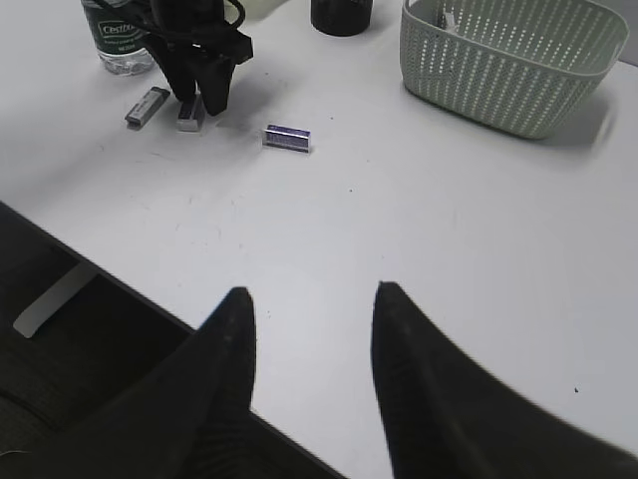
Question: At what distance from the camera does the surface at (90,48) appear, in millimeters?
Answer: 580

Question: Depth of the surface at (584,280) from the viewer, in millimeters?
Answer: 391

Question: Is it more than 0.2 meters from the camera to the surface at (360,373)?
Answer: yes

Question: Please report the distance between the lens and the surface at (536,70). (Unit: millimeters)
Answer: 429

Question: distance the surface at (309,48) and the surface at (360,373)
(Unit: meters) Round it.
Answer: 0.41

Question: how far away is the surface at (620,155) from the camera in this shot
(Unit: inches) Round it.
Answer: 19

